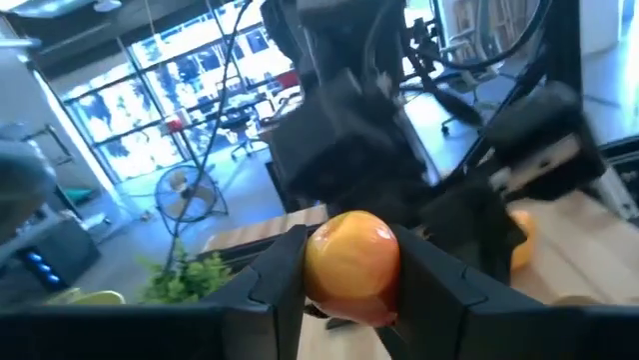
Operator: How far is the point at 73,205 beyond the small round orange-yellow fruit at pixel 351,262 as seen from the camera? No need to be exact.
Robot: Compared with the small round orange-yellow fruit at pixel 351,262, the point at 73,205 is farther from the lens by 3.6 m.
Operator: Range to the point at 588,41? No need to be exact.
Robot: The image puts the point at 588,41 at a depth of 3.4 m.
Operator: If I'm looking through this camera, how far away is the point at 207,93? No need to be exact.
Robot: The z-distance from the camera to the point at 207,93 is 4.5 m.
